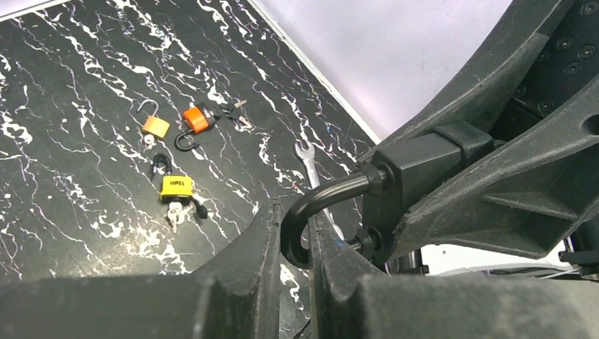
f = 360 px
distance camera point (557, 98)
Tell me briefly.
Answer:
From where the picture was taken, point (557, 98) is about 6.2in away.
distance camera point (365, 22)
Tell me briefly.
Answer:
From where the picture was taken, point (365, 22) is about 28.7in away.
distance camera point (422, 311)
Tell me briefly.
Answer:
From where the picture was taken, point (422, 311) is about 1.2in away.
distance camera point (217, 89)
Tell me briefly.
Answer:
From where the picture was taken, point (217, 89) is about 27.6in away.
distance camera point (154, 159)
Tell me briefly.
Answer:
From where the picture was taken, point (154, 159) is about 23.5in away.
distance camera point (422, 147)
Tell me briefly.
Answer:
From where the picture was taken, point (422, 147) is about 5.5in away.
